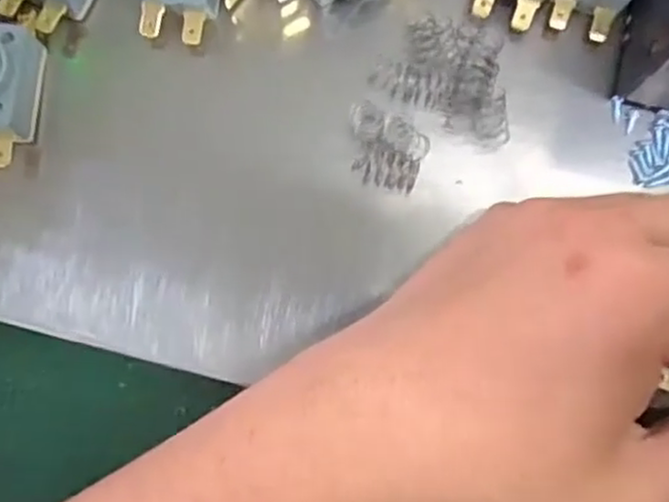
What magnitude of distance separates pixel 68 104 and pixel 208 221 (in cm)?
6.9

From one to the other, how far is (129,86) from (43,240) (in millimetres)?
63

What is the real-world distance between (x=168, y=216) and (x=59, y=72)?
7.0cm

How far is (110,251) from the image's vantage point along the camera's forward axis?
24.6 centimetres

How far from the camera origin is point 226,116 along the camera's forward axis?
25.9cm

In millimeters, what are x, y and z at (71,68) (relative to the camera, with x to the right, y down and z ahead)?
(-96, -67, 263)

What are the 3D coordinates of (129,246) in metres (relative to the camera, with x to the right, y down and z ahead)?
(-0.070, -0.002, 0.246)

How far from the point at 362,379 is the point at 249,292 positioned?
0.07m

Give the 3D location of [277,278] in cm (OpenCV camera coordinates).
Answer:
(-1.9, 0.9, 24.1)

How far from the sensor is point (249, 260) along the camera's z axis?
0.24 metres

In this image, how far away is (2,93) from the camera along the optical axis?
0.23m

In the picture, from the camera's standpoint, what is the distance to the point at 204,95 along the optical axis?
0.856 feet

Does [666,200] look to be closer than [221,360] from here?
Yes

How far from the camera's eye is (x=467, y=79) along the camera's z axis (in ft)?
0.78

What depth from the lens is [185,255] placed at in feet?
0.80

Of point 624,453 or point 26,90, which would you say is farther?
point 26,90

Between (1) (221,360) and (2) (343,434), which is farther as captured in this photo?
(1) (221,360)

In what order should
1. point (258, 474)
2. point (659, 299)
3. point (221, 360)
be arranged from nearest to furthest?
1. point (659, 299)
2. point (258, 474)
3. point (221, 360)

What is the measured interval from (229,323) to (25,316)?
0.07 metres

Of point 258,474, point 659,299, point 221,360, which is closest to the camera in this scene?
point 659,299

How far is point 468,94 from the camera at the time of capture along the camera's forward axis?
0.24 metres

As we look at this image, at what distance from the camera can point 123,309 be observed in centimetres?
24.2

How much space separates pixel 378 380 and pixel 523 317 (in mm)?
40
